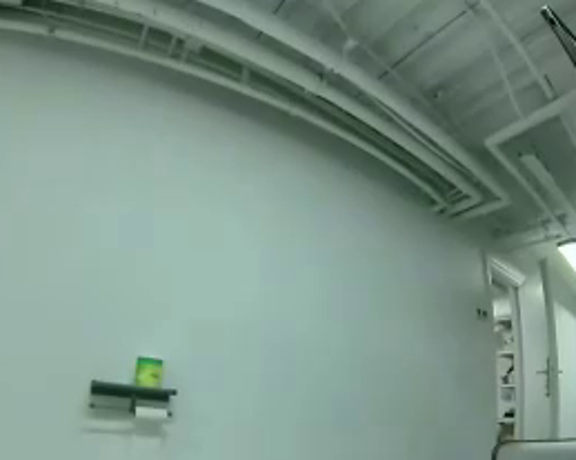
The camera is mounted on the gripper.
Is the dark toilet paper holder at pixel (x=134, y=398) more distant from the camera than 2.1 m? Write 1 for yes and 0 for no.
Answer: 0
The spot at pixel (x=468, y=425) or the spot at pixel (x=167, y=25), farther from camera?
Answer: spot at pixel (x=468, y=425)
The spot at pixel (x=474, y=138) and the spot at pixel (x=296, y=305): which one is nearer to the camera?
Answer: spot at pixel (x=296, y=305)
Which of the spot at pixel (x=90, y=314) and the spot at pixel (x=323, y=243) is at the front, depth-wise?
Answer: spot at pixel (x=90, y=314)
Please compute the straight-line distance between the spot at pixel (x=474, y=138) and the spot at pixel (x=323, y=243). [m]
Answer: 1.50
